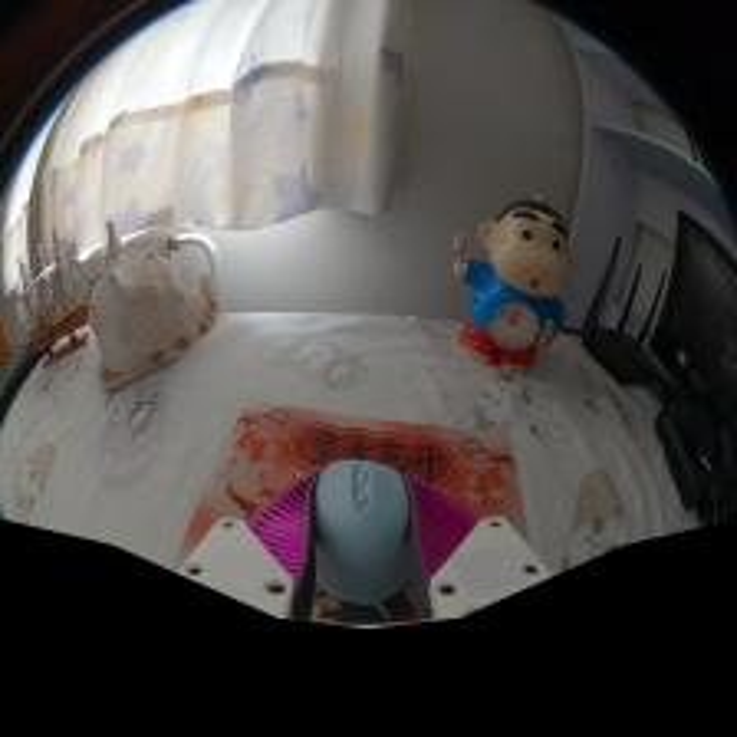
depth of point (360,363) - 33.0cm
distant one of point (212,202), point (439,445) - point (212,202)
farther of point (409,202) and point (587,455) - point (409,202)
point (373,195) range from camera - 43.0cm
straight-line distance point (294,192) to point (409,202) - 21.7cm
point (294,192) z-depth - 41.1cm
